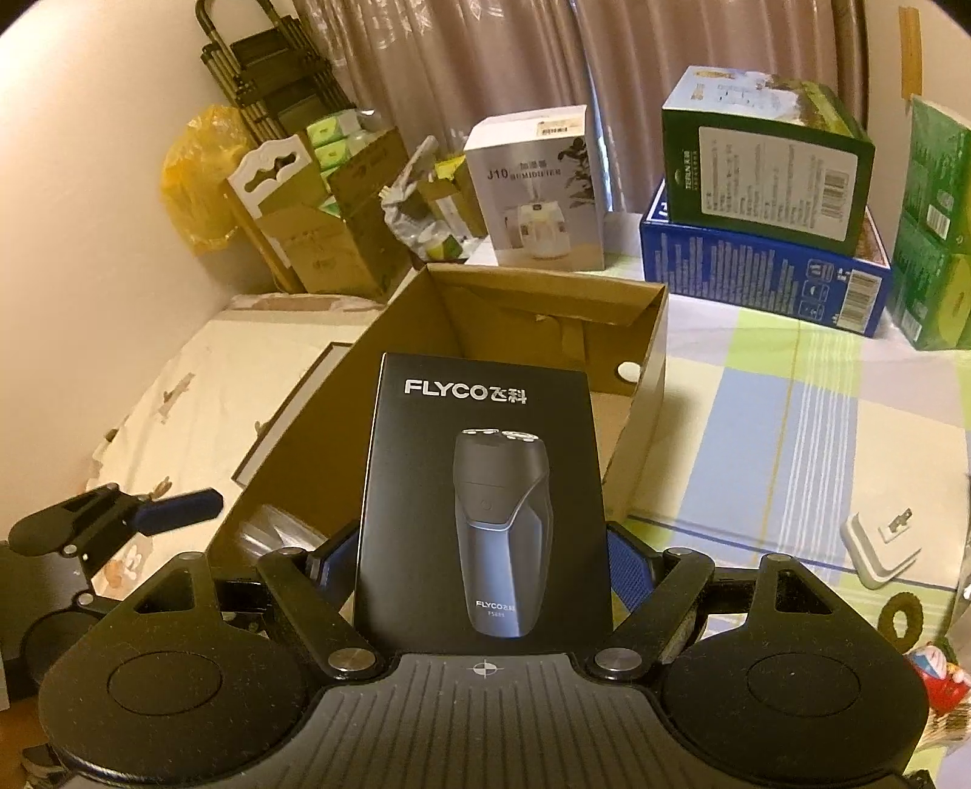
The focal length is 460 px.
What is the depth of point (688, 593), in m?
0.073
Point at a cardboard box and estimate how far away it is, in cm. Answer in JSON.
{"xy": [547, 318], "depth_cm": 35.6}
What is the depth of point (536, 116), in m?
0.424
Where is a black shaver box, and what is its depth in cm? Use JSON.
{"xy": [483, 549], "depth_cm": 10.8}
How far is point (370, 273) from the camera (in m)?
1.098
